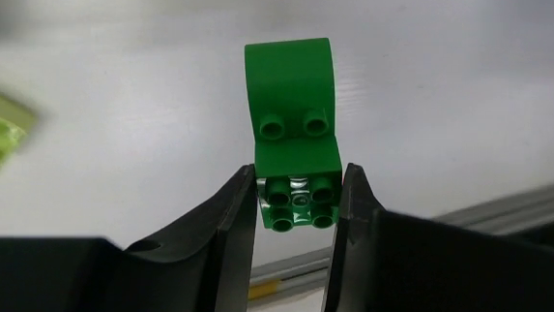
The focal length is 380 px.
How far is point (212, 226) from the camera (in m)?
0.088
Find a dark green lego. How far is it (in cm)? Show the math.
Pixel: (290, 79)
Edges: (286, 42), (303, 224)
Span in pixels = √((303 - 286)² + (224 - 42)²) = 183 px
Actual span ≈ 7.1 cm
Distance = focal length × actual span / span in pixels = 380 × 7.1 / 183 = 14.7 cm
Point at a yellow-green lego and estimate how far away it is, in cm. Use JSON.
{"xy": [9, 121], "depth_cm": 19.8}
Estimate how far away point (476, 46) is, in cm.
29.4
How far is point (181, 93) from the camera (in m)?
0.239
